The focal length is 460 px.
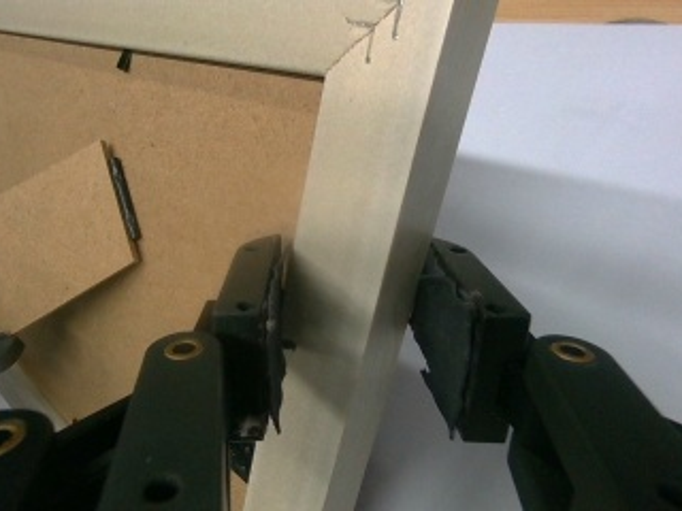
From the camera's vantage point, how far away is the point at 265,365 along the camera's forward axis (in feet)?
0.245

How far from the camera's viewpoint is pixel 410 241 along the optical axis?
3.48 inches

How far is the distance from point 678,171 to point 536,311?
0.082 m

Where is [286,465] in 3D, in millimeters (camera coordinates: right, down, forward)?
(-12, 47, 102)

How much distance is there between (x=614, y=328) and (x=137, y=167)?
0.172 meters

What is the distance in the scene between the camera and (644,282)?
0.176 m

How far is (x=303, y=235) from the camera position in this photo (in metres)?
0.092

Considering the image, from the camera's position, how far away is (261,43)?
93mm

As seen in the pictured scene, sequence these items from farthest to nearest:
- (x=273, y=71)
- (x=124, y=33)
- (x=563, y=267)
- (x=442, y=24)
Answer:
1. (x=563, y=267)
2. (x=124, y=33)
3. (x=273, y=71)
4. (x=442, y=24)

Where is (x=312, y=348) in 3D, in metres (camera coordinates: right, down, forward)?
(-0.006, 0.019, 0.094)

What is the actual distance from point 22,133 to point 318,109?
162 millimetres

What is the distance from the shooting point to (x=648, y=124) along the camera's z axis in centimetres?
20.8

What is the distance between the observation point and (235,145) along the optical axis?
0.109 m

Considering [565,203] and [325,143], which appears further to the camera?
[565,203]

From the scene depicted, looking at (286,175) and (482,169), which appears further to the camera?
(482,169)

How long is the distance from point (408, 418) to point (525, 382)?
113mm

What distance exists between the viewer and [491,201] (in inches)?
8.40

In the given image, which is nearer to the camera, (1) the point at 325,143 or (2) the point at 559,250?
(1) the point at 325,143

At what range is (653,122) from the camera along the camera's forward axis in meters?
0.208

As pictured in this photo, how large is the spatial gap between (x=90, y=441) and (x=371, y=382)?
5.4 cm

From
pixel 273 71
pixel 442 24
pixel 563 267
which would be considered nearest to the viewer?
pixel 442 24

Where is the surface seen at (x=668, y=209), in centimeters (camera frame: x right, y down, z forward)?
(12.5, -1.8, 18.7)

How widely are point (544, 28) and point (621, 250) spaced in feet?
0.466
